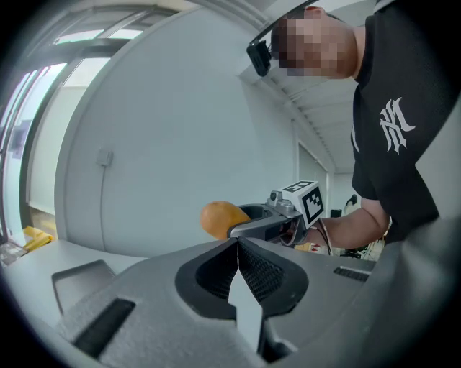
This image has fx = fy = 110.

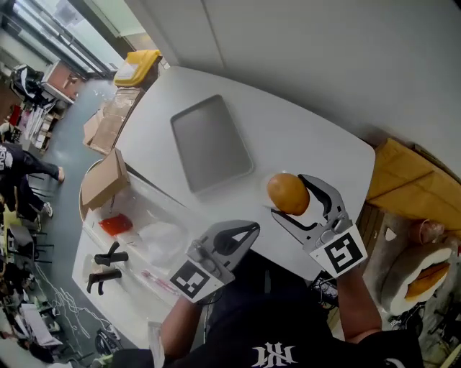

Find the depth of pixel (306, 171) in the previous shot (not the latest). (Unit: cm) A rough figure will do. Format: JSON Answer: {"estimate_cm": 205}
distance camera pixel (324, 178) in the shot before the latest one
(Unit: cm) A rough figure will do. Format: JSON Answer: {"estimate_cm": 313}
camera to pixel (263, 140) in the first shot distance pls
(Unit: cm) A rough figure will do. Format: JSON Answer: {"estimate_cm": 106}
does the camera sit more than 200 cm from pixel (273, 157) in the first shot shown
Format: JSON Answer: {"estimate": false}
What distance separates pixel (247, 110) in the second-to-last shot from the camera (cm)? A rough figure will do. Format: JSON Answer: {"estimate_cm": 94}
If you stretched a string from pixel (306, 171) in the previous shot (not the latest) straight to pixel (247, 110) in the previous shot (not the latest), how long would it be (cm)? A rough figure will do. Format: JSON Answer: {"estimate_cm": 188}
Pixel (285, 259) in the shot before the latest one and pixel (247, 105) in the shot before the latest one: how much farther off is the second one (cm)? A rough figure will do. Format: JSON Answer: {"estimate_cm": 88}
